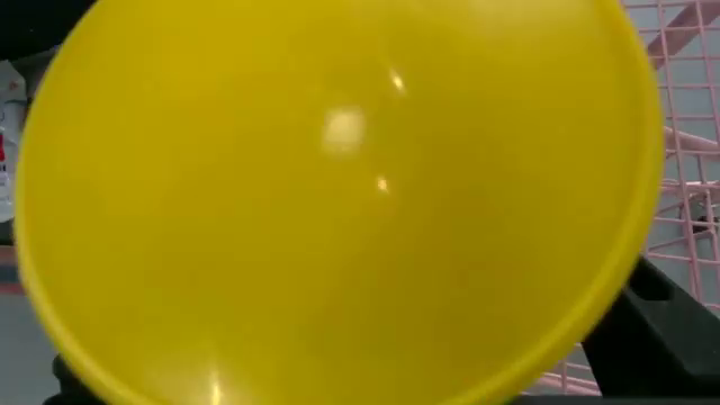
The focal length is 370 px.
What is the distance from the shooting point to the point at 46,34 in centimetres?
50.4

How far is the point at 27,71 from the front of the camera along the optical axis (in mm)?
505

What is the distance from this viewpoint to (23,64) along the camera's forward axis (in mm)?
509
